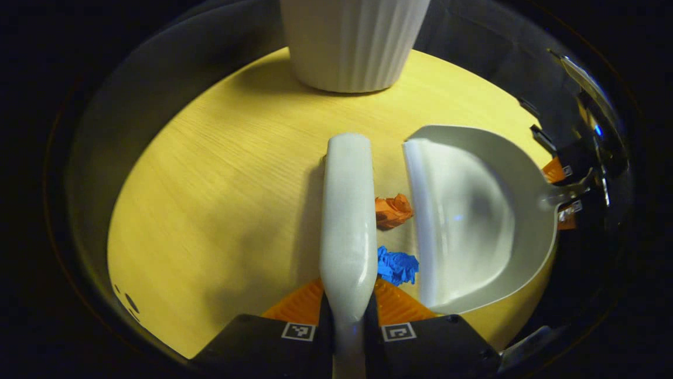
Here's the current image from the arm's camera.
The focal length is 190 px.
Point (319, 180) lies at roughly 7.5 in from the camera.
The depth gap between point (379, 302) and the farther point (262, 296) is 1.9 in.
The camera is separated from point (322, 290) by 4.5 in.
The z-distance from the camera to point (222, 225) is 6.7 in.
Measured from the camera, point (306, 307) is 3.6 in away.
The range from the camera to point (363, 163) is 5.6 in.
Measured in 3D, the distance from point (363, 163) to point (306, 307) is 4.8 in.
